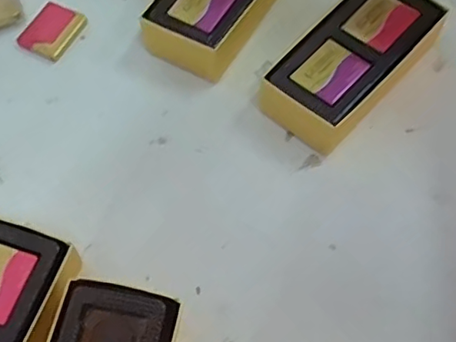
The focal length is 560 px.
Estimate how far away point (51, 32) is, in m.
0.374
